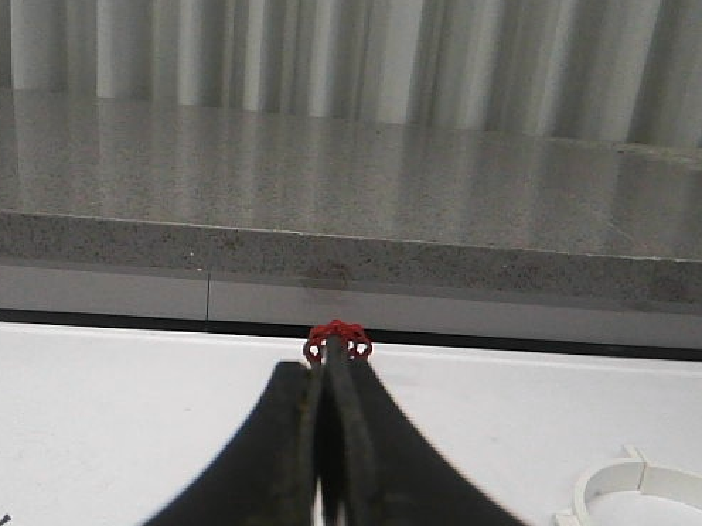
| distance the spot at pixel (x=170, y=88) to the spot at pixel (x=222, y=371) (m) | 0.702 |
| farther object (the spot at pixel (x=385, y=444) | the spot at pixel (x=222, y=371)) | spot at pixel (x=222, y=371) |
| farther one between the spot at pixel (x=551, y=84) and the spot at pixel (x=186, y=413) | spot at pixel (x=551, y=84) |
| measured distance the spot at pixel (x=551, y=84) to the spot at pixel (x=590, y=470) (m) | 0.800 |
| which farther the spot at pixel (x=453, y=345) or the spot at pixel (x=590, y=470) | spot at pixel (x=453, y=345) |
